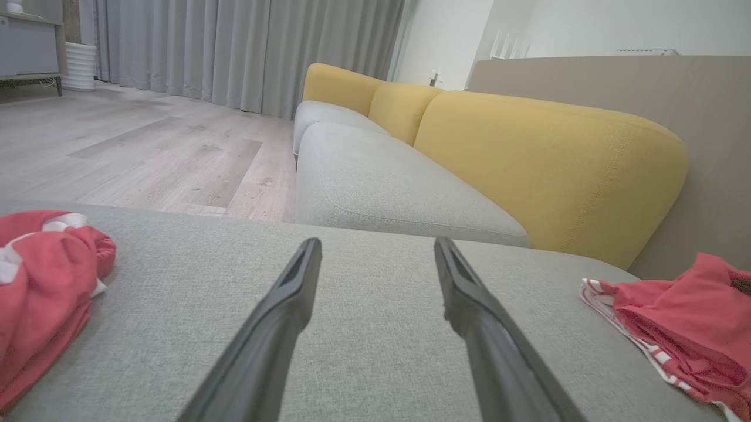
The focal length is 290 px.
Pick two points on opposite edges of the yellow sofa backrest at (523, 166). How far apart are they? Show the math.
True span ≈ 110.5 cm
Opposite edges: (415, 141), (674, 202)
Span in pixels = √((674 - 415)² + (202 - 141)²) = 266 px
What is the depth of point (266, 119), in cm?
304.0
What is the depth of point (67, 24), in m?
2.01
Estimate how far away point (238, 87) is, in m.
3.09
